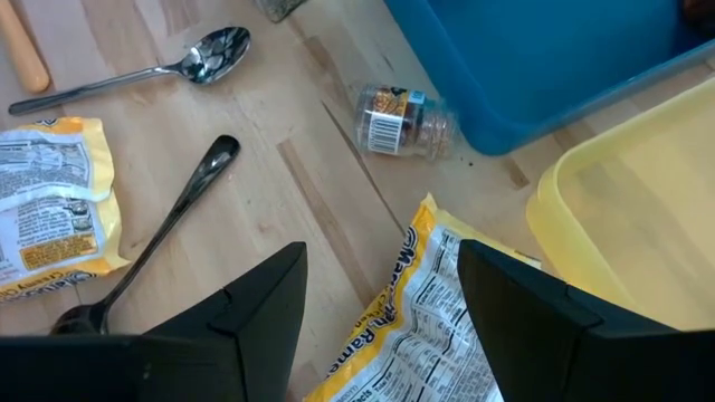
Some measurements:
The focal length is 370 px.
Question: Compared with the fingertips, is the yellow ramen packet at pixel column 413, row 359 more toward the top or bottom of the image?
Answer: Bottom.

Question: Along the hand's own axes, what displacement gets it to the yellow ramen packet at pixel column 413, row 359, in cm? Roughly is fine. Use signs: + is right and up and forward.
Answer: [2, -7, 4]

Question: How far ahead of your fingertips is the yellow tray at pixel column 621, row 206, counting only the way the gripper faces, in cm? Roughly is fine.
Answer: 11

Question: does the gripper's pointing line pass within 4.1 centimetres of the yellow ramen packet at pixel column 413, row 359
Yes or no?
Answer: No.

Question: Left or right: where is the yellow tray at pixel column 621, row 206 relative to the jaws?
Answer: right

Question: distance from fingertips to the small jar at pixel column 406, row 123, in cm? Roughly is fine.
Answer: 12

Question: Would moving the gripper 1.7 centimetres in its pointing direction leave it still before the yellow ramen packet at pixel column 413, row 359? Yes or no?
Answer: Yes.

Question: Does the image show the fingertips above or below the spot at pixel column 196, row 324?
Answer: Above.

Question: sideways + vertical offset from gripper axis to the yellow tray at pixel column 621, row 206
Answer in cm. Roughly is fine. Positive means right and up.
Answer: [15, -3]

